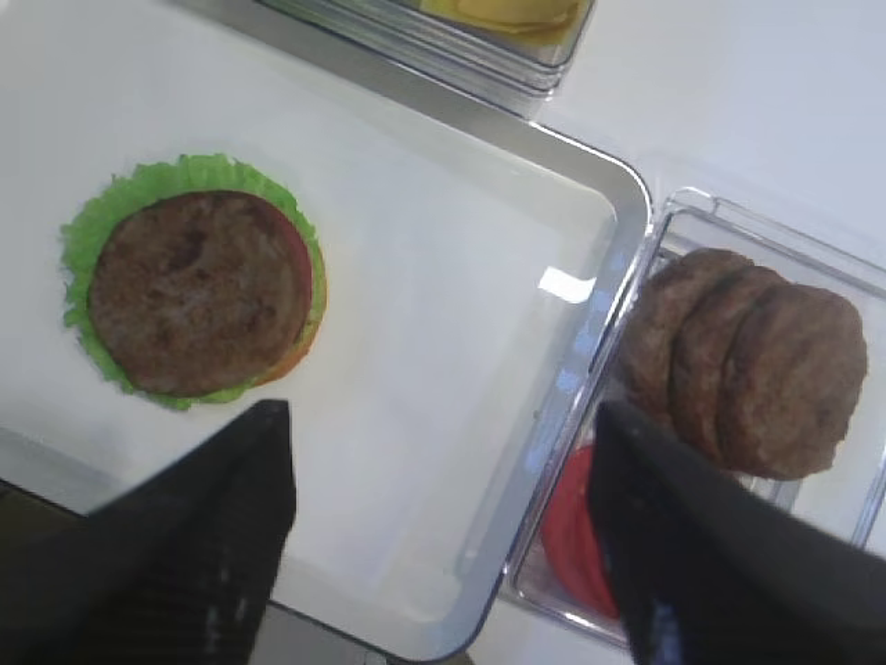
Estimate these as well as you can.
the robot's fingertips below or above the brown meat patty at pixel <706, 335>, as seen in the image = below
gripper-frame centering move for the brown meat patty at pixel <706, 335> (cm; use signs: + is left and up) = -11.0, -4.5
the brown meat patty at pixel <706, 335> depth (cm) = 28.3
